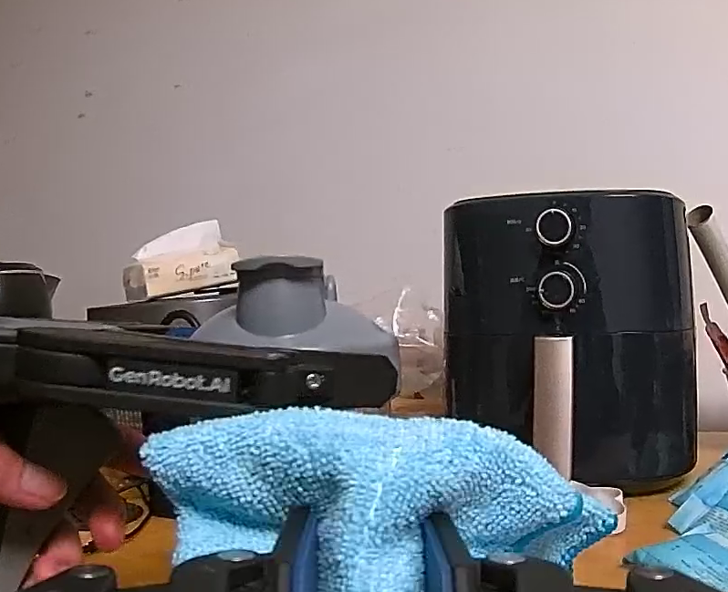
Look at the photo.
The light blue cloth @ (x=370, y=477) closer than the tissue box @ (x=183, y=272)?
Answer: Yes
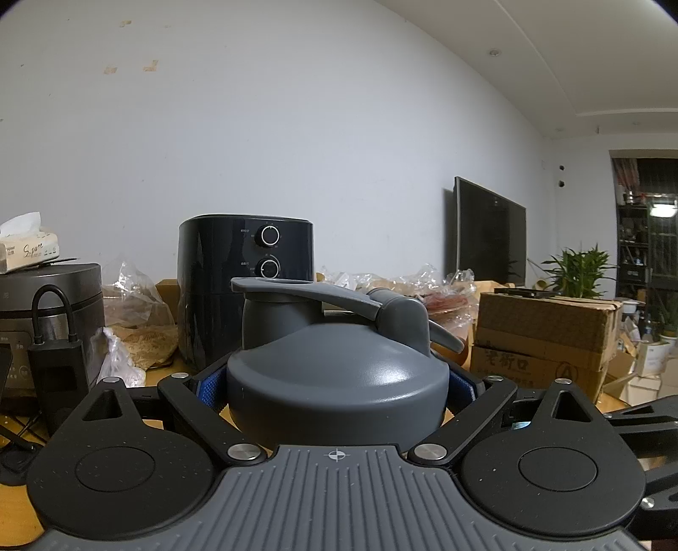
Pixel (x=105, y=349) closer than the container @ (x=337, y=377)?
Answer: No
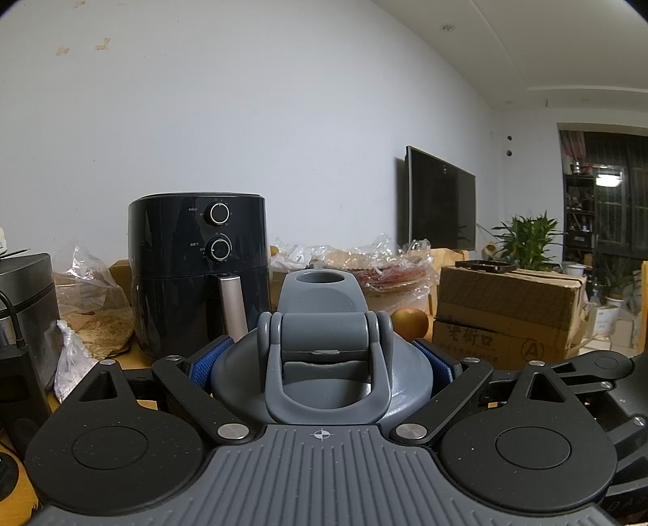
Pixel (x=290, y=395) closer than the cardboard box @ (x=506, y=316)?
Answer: Yes
